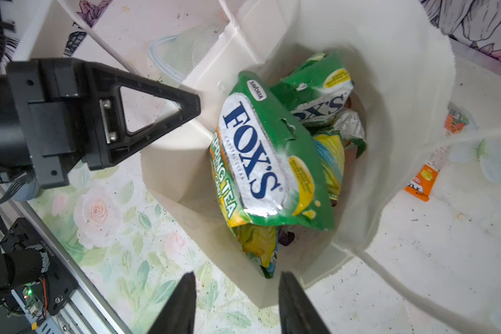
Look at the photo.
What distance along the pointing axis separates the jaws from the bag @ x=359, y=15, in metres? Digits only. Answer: 0.149
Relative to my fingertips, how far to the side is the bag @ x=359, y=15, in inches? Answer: 3.9 right
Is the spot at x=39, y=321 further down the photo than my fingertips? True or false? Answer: true
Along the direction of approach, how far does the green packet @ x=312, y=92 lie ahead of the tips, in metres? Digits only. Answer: 0.139
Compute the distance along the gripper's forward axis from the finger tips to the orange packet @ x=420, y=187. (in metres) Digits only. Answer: 0.231
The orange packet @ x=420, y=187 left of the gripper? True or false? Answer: false
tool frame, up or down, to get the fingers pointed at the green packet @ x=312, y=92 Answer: up
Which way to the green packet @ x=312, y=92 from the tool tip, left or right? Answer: right
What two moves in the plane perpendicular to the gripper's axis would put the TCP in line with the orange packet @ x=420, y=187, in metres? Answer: 0.281 right, 0.118 down
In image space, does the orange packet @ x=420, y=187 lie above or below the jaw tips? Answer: above
